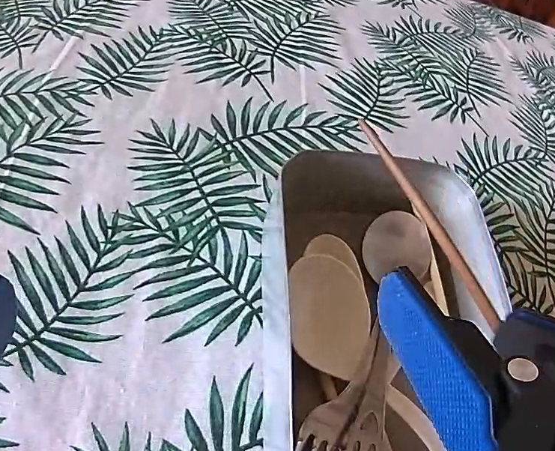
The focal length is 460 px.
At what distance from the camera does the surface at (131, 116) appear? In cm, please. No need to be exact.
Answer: Roughly 31 cm
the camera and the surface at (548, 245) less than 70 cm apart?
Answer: Yes
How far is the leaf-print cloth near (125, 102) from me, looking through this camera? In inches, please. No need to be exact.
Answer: Roughly 12 in
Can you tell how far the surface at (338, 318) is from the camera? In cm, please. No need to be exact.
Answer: Roughly 22 cm
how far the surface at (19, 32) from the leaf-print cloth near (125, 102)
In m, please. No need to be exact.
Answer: Roughly 0.15 m
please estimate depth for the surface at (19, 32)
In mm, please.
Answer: Roughly 338 mm
